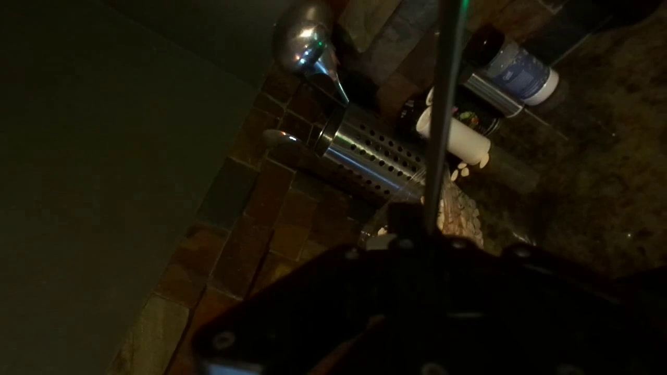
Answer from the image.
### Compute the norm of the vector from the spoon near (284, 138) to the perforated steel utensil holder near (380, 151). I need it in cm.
My estimate is 12.8 cm.

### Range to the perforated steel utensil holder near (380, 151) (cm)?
Around 51.0 cm.

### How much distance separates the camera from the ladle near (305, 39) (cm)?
About 43.7 cm.

